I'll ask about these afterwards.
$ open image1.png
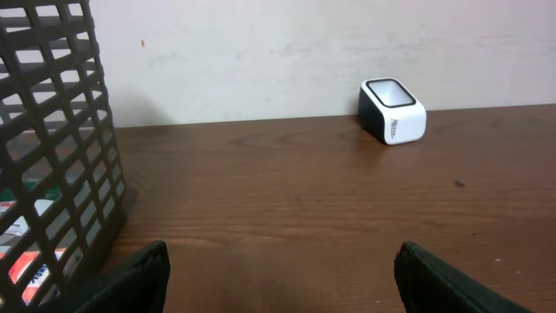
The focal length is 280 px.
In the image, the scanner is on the right.
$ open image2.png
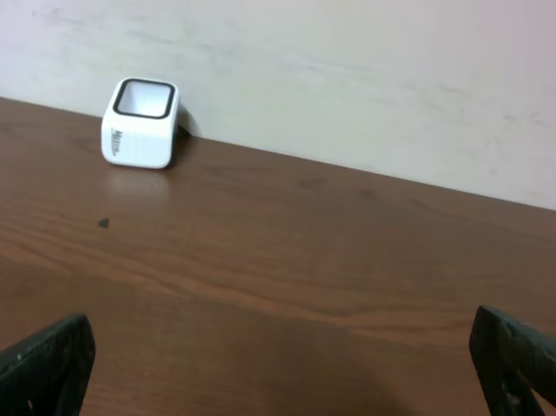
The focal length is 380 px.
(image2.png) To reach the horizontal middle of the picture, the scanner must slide right.
